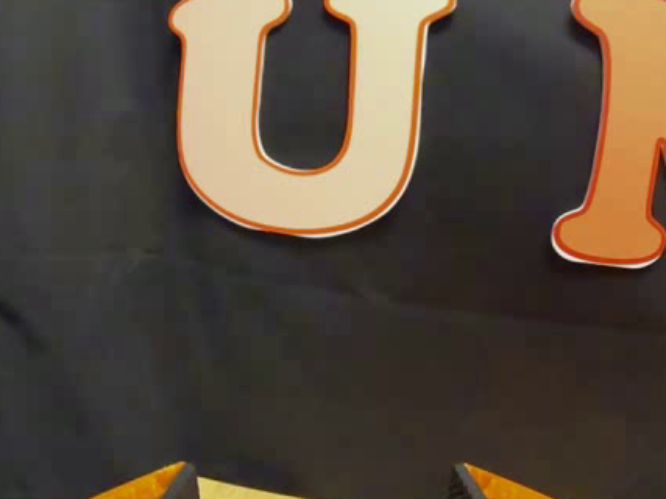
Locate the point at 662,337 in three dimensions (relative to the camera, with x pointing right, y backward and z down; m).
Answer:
(0.352, -0.442, 0.104)

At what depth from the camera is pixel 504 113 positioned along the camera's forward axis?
0.437m

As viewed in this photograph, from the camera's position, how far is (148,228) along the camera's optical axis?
0.550 m

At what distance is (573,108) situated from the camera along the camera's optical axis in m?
0.417

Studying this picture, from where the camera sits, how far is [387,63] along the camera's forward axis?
456 mm

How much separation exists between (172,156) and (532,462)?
23.11 inches

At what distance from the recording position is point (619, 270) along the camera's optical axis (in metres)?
0.436

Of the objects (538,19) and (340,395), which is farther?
(340,395)

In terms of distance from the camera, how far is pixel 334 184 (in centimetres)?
48.8

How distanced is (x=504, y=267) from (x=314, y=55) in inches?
12.14

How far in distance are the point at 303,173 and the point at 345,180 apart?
0.042m

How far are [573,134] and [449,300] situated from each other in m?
0.221

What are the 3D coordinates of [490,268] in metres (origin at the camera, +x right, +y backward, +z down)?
(0.154, -0.471, 0.021)

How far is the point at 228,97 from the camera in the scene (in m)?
0.506

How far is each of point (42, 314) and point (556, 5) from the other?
67.7cm

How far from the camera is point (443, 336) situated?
1.627ft

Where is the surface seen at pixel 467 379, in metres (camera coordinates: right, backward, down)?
(0.143, -0.501, 0.157)

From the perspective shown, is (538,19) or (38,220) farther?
(38,220)

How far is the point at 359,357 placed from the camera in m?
0.520

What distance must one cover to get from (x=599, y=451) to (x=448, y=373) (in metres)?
0.234

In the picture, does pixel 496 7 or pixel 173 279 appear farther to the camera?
pixel 173 279
